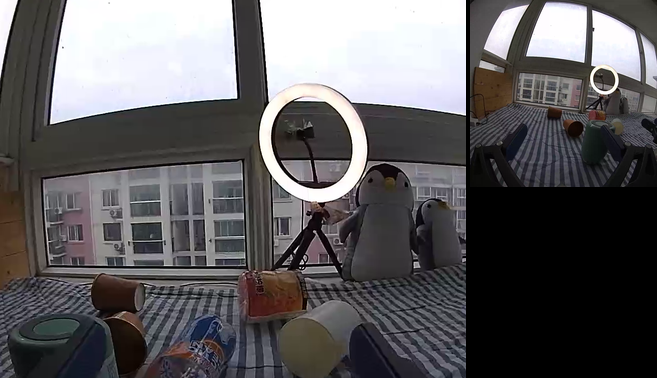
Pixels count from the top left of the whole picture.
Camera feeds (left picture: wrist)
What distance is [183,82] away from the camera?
0.835 metres

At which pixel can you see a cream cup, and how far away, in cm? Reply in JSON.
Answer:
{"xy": [314, 340], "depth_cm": 29.9}

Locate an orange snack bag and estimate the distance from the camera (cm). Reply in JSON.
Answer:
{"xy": [271, 293], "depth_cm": 45.8}

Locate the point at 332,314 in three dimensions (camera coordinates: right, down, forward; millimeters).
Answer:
(116, 141, 329)

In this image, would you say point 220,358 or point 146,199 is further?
point 146,199

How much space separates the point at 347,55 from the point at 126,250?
870 mm

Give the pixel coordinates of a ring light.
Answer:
(312, 142)

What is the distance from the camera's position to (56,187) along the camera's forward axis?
2.936 ft

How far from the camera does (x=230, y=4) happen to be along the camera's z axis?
833mm

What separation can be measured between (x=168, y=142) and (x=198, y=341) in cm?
59.9

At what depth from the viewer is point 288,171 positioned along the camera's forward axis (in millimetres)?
750

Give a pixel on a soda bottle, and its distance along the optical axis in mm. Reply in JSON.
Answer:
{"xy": [191, 363], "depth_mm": 249}

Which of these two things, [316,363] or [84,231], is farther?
[84,231]

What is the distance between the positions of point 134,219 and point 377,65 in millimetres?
855

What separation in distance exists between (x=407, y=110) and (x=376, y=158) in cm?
20.2

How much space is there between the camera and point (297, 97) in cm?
64.3

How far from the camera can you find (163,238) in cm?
87.0

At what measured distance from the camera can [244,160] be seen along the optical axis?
822 mm

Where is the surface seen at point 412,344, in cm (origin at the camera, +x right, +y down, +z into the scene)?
(24.9, 20.3, 34.1)

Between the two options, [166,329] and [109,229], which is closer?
[166,329]

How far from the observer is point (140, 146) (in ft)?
2.661
